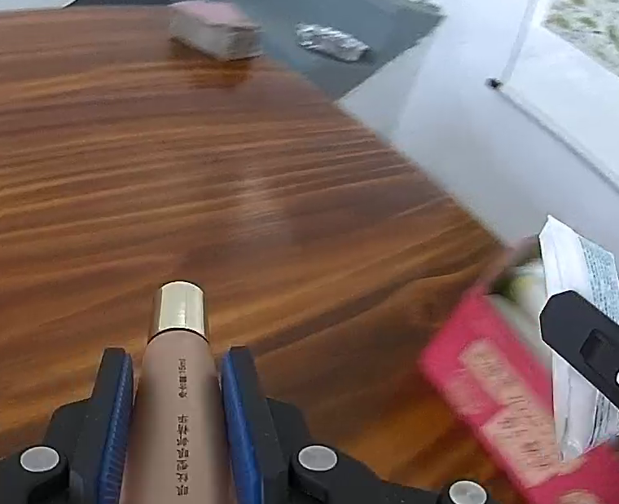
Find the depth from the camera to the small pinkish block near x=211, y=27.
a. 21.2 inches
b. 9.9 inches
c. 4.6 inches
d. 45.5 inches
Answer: a
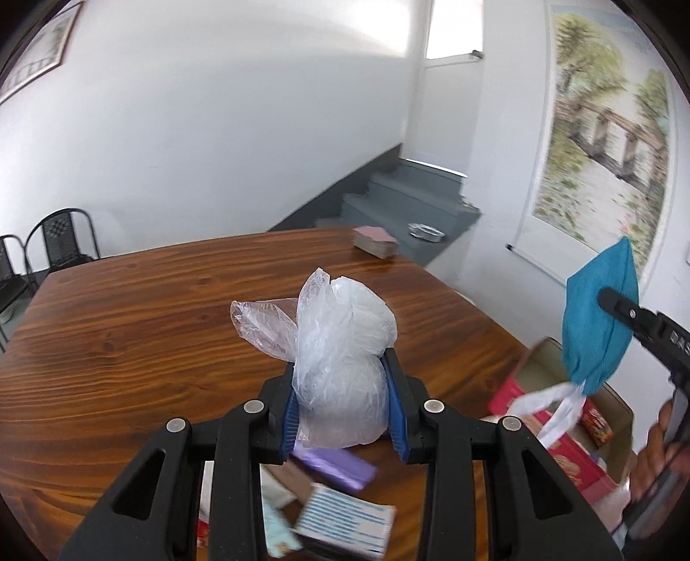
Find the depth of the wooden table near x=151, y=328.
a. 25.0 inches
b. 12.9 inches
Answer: b
